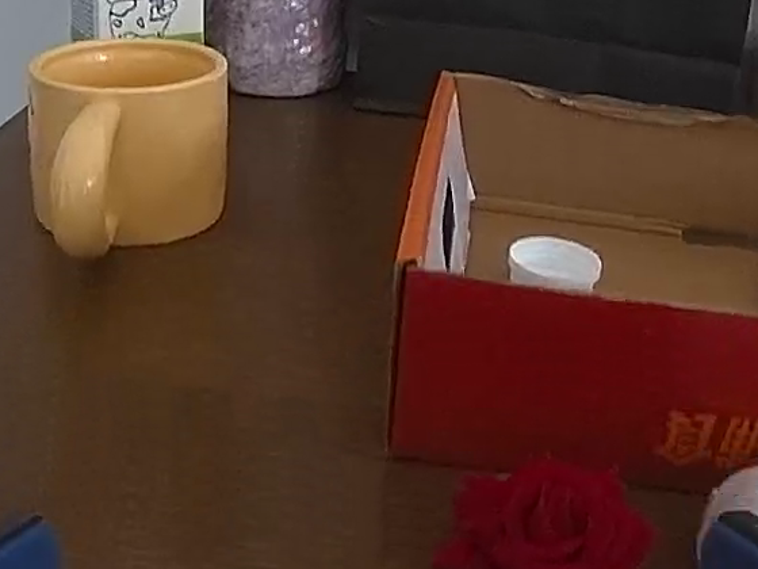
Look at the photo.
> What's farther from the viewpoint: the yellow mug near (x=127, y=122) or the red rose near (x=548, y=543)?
the yellow mug
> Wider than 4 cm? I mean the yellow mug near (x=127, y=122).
yes
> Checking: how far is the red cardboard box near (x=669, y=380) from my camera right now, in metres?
0.300 m
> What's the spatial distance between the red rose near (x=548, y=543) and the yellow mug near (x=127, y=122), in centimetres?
26.7 cm
